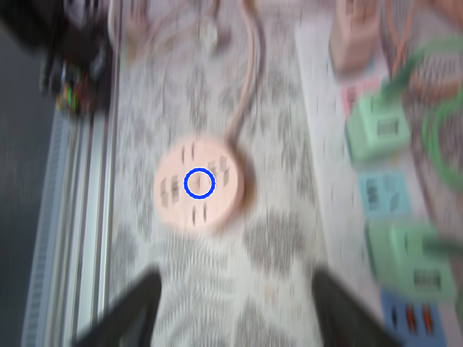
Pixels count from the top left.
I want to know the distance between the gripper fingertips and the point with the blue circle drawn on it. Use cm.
12.5
